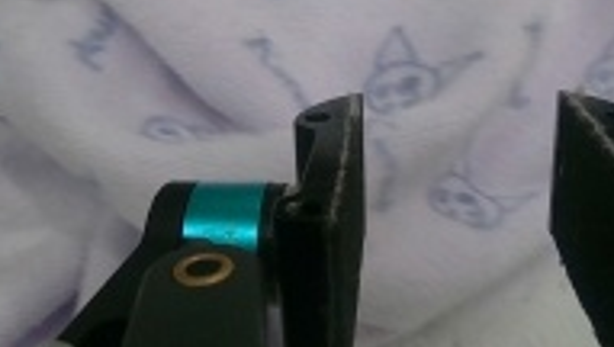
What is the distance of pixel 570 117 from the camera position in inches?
3.82

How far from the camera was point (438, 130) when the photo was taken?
0.17m

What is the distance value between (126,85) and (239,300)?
0.431ft

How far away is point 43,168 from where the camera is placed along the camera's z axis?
0.20 meters

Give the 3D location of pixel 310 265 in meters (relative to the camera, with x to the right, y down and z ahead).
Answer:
(0.001, 0.010, 0.075)

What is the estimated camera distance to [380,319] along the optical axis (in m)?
0.17

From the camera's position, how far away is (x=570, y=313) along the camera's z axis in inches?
6.64

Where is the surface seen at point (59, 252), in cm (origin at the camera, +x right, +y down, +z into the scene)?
(-6.1, 1.9, 18.5)

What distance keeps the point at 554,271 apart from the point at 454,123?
4.6 centimetres

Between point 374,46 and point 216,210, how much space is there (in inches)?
4.89

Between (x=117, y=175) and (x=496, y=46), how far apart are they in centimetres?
10.6

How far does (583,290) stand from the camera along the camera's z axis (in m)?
0.09

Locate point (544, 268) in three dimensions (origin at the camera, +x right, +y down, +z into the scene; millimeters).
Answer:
(61, 24, 176)

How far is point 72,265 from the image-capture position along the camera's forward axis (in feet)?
0.60

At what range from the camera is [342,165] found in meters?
0.08

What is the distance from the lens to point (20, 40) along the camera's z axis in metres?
0.18

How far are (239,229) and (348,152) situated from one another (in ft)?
0.06

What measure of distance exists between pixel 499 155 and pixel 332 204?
0.12 m
